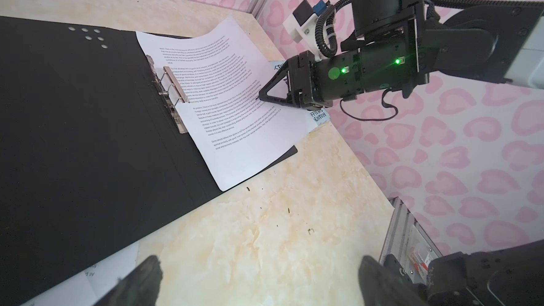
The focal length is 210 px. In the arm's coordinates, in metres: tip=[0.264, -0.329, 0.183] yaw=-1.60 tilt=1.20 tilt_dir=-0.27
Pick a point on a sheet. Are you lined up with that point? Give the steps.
Sheet: pixel (244, 131)
Going straight down, the gripper lands at: (165, 300)
Error right in the image ≈ 0.075 m
Error up in the image ≈ 0.245 m
Image right, in the arm's axes = (cos(yaw), sin(yaw)) = (cos(-1.60), sin(-1.60)) = (-0.029, -1.000)
Image up, in the arm's axes = (-sin(yaw), cos(yaw)) = (1.000, -0.029)
Move = error right * image right + error up * image up = 0.075 * (-0.029, -1.000) + 0.245 * (1.000, -0.029) = (0.243, -0.082) m
Target = tip + move = (0.264, -0.329) + (0.243, -0.082) = (0.507, -0.411) m
Distance to move = sqrt(0.243^2 + (-0.082)^2) = 0.256 m
Lined up (within 0.02 m)? 0.256 >= 0.02, so no
